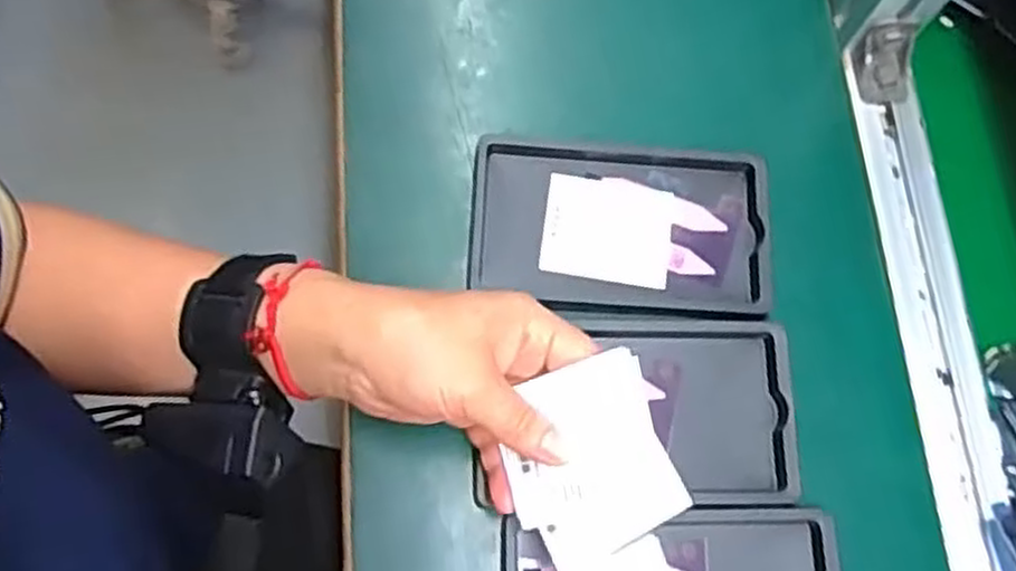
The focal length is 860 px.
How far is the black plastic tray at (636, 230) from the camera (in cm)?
46.4
